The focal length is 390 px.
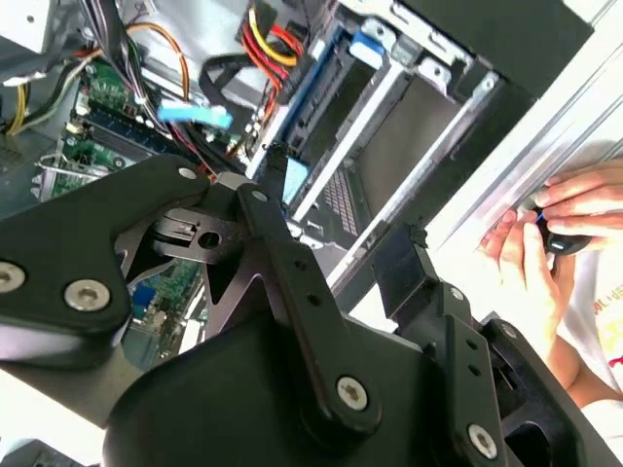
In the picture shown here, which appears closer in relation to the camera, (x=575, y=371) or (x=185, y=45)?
(x=185, y=45)

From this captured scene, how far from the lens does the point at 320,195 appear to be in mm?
301

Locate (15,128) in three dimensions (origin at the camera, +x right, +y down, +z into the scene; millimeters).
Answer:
(-256, -89, 332)

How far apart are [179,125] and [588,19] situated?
0.352 meters

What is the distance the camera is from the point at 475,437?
67 mm

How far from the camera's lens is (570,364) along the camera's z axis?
57.6cm

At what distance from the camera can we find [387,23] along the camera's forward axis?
181mm

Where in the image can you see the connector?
(196,116)

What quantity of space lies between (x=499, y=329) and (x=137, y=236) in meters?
0.100

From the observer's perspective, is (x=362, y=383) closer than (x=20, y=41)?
Yes

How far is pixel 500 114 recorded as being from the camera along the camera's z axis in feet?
0.627

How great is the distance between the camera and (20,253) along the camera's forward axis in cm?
6.2

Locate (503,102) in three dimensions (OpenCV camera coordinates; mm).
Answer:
(95, -63, 188)

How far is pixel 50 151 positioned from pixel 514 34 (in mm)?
373

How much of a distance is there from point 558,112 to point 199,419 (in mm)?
428

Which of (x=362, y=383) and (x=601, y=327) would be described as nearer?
(x=362, y=383)

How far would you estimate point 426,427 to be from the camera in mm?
72

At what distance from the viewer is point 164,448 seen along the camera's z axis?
0.051 m
